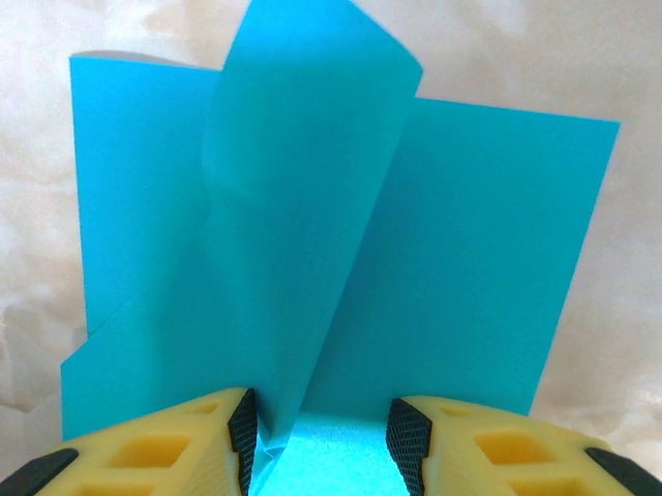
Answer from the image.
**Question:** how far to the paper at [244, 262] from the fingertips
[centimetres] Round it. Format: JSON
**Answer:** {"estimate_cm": 4}

